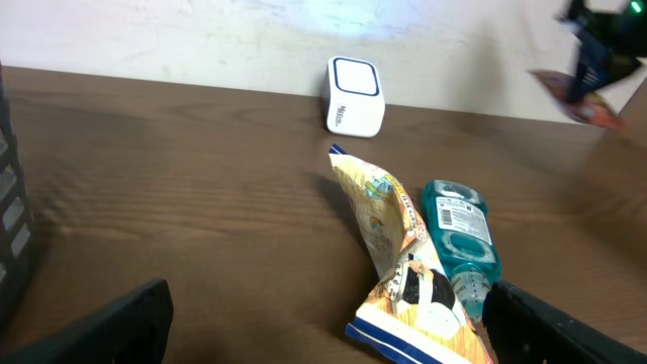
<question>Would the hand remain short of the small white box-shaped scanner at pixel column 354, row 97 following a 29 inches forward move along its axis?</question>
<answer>No.</answer>
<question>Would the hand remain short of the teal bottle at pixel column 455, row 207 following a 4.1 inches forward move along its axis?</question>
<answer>Yes.</answer>
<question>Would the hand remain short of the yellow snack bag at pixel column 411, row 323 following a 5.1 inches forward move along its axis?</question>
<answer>No.</answer>
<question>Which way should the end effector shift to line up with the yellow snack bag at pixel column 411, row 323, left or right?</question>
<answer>Right.</answer>
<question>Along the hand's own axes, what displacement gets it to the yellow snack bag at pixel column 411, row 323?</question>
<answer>Right: 2.1 inches, down: 3.7 inches, forward: 2.8 inches.</answer>
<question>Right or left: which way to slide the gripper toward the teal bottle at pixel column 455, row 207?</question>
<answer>Right.</answer>
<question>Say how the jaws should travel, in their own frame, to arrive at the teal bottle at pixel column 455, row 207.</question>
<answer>Right: 5.6 inches, down: 4.4 inches, forward: 9.6 inches.</answer>
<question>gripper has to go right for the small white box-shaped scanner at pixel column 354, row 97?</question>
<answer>Yes.</answer>
